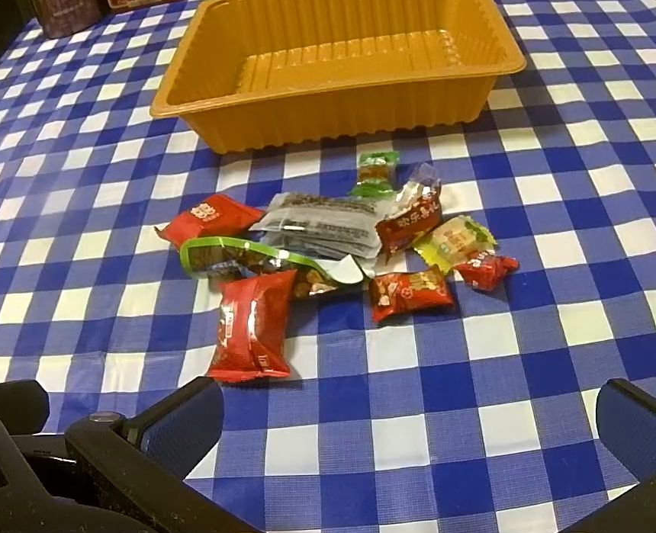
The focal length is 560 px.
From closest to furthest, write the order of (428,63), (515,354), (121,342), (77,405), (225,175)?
(515,354) < (77,405) < (121,342) < (225,175) < (428,63)

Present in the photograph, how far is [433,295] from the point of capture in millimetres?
310

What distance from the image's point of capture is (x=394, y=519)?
9.80 inches

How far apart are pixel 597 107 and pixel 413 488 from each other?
338 millimetres

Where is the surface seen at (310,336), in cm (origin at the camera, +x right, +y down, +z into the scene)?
(-1.0, 4.0, 32.5)

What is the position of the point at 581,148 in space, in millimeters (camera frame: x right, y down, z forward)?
(186, -88, 387)

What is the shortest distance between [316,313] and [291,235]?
54 mm

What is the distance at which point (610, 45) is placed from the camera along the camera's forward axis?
47.5cm

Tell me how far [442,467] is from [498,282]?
0.12 metres

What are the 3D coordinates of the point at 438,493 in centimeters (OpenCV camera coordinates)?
(5.0, 10.8, 25.3)

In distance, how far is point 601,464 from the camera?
243 mm

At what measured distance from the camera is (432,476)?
0.851 feet

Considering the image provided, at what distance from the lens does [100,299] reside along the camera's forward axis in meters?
0.38

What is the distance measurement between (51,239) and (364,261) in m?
0.26

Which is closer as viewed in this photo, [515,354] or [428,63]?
[515,354]

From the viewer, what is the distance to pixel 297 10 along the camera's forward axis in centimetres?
52.2

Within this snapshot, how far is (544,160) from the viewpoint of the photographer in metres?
0.39

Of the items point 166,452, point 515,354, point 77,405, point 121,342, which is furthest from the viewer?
point 121,342

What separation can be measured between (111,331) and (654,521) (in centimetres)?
35.0

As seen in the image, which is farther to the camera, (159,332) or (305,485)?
(159,332)

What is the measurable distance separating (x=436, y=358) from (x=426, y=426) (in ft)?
0.13

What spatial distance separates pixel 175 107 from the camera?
391 mm

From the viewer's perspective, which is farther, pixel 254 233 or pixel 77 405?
pixel 254 233
